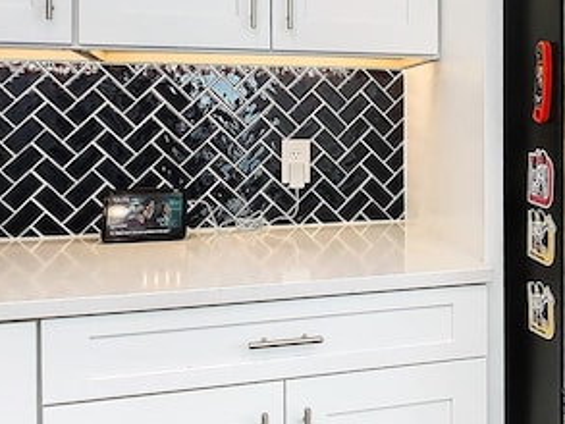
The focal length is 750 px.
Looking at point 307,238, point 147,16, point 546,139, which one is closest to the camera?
point 546,139

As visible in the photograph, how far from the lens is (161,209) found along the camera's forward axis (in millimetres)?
2002

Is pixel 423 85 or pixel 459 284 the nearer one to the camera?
pixel 459 284

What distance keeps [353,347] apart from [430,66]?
0.79 meters

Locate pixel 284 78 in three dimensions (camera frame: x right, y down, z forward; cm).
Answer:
(1, -38, 214)

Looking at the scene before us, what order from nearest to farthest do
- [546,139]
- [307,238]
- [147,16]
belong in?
[546,139]
[147,16]
[307,238]

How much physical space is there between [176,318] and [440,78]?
2.87ft

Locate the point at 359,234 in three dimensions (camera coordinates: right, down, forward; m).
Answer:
(0.21, 0.06, 2.05)

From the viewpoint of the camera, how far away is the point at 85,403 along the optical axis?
1435 millimetres

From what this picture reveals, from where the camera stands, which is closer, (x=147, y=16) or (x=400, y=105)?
(x=147, y=16)

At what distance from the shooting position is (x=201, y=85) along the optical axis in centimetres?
210

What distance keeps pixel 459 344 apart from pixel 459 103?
21.6 inches

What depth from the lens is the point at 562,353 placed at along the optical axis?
142 cm

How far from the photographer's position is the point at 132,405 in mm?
1446

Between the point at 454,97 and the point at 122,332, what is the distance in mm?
896

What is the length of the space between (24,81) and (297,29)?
0.76 metres

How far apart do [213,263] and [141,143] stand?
54 cm

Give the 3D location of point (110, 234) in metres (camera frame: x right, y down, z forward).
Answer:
(-0.42, 0.05, 1.98)

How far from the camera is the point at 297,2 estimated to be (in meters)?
1.73

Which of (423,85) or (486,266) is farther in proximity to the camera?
(423,85)

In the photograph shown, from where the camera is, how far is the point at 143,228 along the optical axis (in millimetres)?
1995

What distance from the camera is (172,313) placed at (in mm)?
1438

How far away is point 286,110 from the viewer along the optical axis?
2147mm
